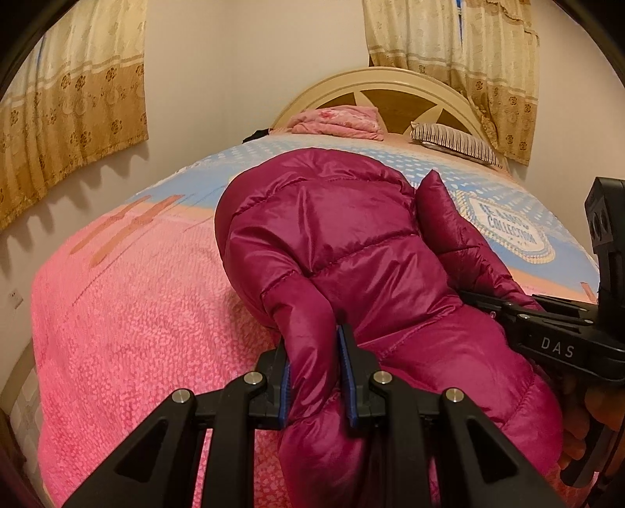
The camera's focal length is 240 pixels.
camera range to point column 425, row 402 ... 0.067 metres
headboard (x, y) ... column 390, row 84
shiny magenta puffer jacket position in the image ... column 343, row 235
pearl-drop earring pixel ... Not in the image
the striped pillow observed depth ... 1.165 metres
